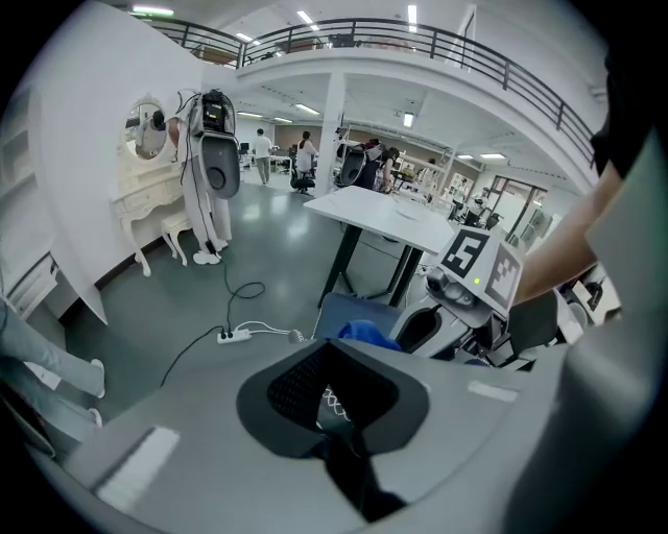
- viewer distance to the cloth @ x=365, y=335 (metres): 0.15
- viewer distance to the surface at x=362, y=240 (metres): 2.03
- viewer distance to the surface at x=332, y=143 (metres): 2.42
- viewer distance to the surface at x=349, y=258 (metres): 1.31
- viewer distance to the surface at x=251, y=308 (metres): 1.05
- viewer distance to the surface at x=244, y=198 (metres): 2.80
